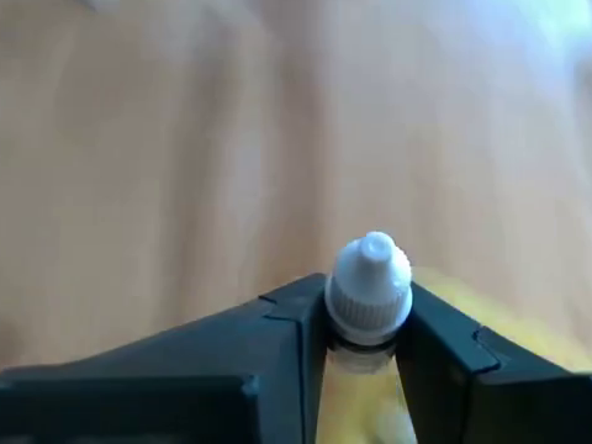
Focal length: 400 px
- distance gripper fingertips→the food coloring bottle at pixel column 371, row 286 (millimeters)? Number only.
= 30
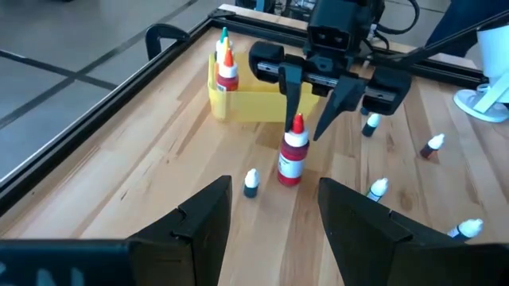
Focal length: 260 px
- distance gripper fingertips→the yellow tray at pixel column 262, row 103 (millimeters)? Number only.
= 327
